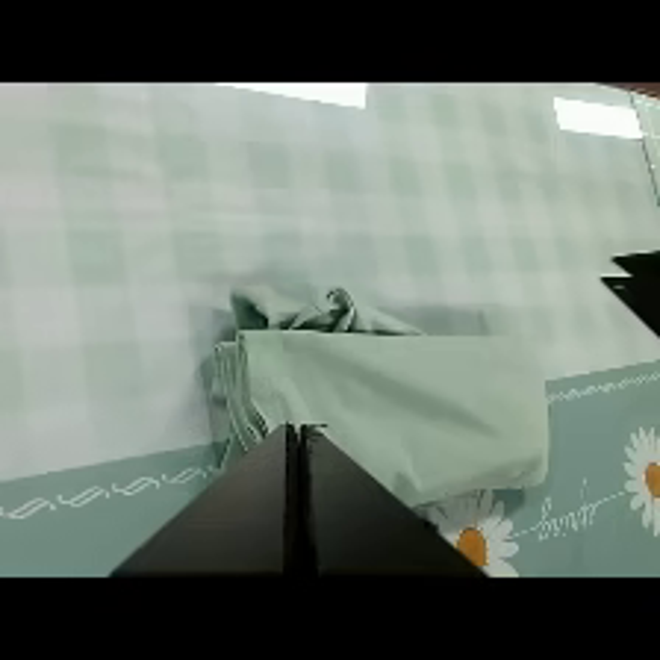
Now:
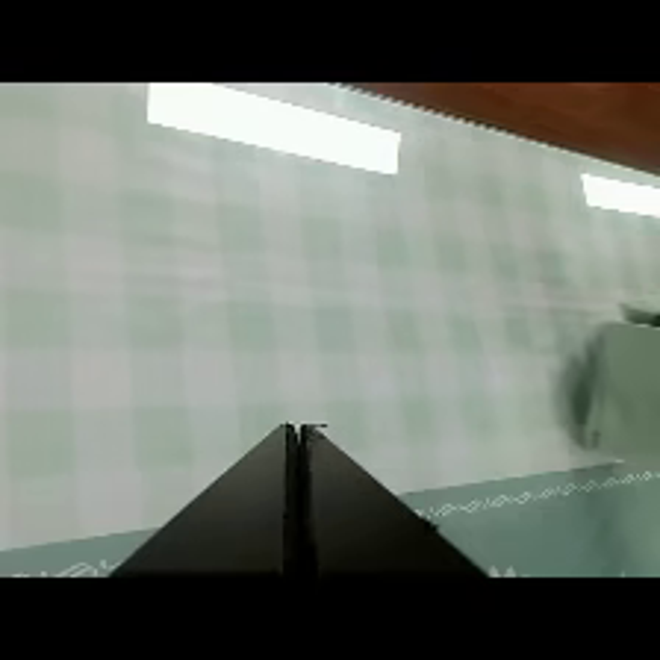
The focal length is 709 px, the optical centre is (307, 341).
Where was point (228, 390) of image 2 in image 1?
[178, 322]
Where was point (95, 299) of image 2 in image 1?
[32, 236]
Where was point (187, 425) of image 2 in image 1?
[137, 359]
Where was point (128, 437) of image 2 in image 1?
[77, 374]
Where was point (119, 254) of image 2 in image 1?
[54, 189]
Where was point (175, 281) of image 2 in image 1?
[115, 214]
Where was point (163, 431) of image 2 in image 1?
[113, 366]
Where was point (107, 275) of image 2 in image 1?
[43, 211]
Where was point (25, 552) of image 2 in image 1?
out of view
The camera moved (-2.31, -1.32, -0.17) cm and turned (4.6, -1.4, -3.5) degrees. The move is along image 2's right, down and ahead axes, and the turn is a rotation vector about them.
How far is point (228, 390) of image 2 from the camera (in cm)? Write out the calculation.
Same point in image 1: (178, 322)
Lens distortion: small
Without the rotation = (178, 322) rotated by (-4.6, 1.4, 3.5) degrees = (195, 372)
Disparity in x = 195 - 228 = -33 px
Pixels from centre = 195 - 307 = -112 px
Depth = (focal length × move right - pixels from centre × move ahead) / disparity = (709 × (-2.31) - (-112) × (-0.17)) / (-33) = (-1637.79 - 19.04) / (-33) = -1656.83 / (-33) = 50.2 cm
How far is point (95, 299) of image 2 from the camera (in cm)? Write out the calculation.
Same point in image 1: (32, 236)
Lens distortion: small
Without the rotation = (32, 236) rotated by (-4.6, 1.4, 3.5) degrees = (59, 279)
Disparity in x = 59 - 95 = -36 px
Pixels from centre = 59 - 307 = -248 px
Depth = (focal length × move right - pixels from centre × move ahead) / disparity = (709 × (-2.31) - (-248) × (-0.17)) / (-36) = (-1637.79 - 42.16) / (-36) = -1679.95 / (-36) = 46.7 cm
